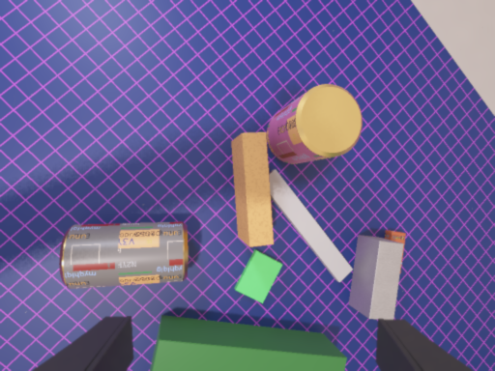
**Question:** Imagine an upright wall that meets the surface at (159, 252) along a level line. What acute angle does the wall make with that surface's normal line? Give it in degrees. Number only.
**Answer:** 11

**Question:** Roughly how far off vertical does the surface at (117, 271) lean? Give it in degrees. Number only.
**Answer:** 71

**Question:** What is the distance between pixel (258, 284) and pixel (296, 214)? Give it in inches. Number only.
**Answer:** 4.1

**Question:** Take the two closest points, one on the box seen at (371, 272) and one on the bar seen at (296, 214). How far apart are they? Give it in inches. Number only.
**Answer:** 0.3

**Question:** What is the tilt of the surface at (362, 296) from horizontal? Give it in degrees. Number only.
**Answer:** 90

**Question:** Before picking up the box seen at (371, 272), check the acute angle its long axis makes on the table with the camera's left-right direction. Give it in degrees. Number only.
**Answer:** 81

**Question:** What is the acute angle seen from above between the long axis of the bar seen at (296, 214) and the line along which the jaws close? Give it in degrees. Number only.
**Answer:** 51

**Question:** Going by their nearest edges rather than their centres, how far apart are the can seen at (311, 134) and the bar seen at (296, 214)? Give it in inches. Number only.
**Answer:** 0.6

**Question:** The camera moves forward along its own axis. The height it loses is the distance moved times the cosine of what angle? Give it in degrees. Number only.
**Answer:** 13

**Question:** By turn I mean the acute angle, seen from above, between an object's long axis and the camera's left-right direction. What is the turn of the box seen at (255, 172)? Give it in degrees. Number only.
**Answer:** 86

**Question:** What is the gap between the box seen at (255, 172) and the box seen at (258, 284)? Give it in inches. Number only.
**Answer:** 0.7

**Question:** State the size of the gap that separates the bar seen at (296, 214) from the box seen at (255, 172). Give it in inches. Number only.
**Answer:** 0.2

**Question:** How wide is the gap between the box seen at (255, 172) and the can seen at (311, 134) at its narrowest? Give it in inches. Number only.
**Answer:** 0.8

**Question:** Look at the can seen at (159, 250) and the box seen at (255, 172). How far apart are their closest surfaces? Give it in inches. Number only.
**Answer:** 2.5

